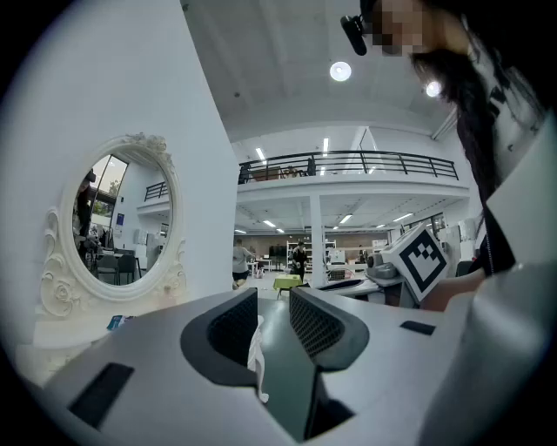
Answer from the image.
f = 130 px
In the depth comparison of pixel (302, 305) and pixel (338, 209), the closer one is pixel (302, 305).
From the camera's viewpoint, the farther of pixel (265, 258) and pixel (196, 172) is pixel (265, 258).
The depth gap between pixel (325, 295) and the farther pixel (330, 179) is 2.73 meters.
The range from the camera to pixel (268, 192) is 3.23 meters.
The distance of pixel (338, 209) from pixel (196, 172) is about 4.06 meters.
